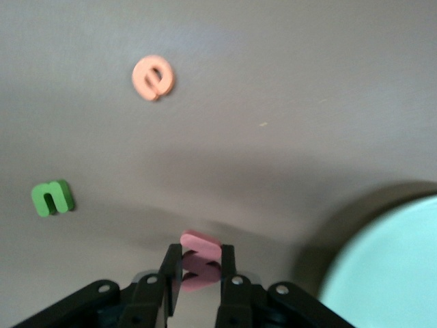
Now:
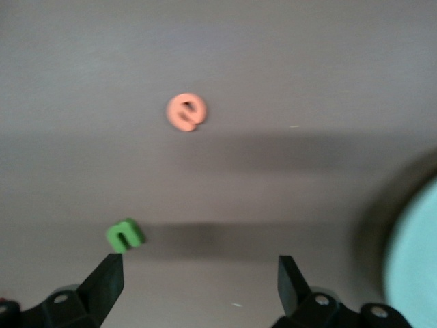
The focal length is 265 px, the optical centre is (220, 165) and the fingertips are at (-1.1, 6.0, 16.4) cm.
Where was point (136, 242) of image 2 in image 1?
[64, 208]
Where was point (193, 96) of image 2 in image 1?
[164, 63]
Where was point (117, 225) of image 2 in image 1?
[47, 184]
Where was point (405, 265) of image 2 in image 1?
[338, 297]
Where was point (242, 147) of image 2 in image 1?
[202, 132]
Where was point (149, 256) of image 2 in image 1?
[75, 227]
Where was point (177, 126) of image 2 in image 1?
[140, 91]
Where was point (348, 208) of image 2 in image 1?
[297, 226]
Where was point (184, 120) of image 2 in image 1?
[148, 87]
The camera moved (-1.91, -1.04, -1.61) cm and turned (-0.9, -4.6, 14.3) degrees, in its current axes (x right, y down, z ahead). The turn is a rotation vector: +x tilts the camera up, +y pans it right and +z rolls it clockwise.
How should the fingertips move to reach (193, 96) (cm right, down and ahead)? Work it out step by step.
Same point in image 1: (164, 63)
Lens distortion: small
Without the rotation = (164, 63) rotated by (0.9, 4.6, -14.3) degrees = (162, 74)
Shift in x = 162 - 193 = -31 px
Pixels from centre = 162 - 220 = -58 px
Depth = (focal length * move right - pixels from centre * move ahead) / shift = (265 * (-1.91) - (-58) * (-1.61)) / (-31) = (-506.15 - 93.38) / (-31) = -599.53 / (-31) = 19.3 cm
Right of the camera = (x - centre x) * depth / focal length = (193 - 220) * 19.3 / 265 = -2.0 cm
Down from the camera = (y - centre y) * depth / focal length = (96 - 165) * 19.3 / 265 = -5.0 cm
Offset = (right, down, depth) - fingertips = (-2.0, -5.0, 19.3) - (-1.1, 6.0, 16.4) = (-0.9, -11.0, 2.9) cm
Between the fingers? no
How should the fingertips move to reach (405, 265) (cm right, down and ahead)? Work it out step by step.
Same point in image 1: (338, 297)
Lens distortion: small
Without the rotation = (338, 297) rotated by (0.9, 4.6, -14.3) degrees = (394, 261)
Shift in x = 394 - 405 = -11 px
Pixels from centre = 394 - 220 = 174 px
Depth = (focal length * move right - pixels from centre * move ahead) / shift = (265 * (-1.91) - 174 * (-1.61)) / (-11) = (-506.15 - (-280.14)) / (-11) = -226.01 / (-11) = 20.5 cm
Right of the camera: about 14.5 cm
Down from the camera: about 7.9 cm
Offset = (right, down, depth) - fingertips = (14.5, 7.9, 20.5) - (-1.1, 6.0, 16.4) = (15.6, 1.9, 4.1) cm
Between the fingers? no
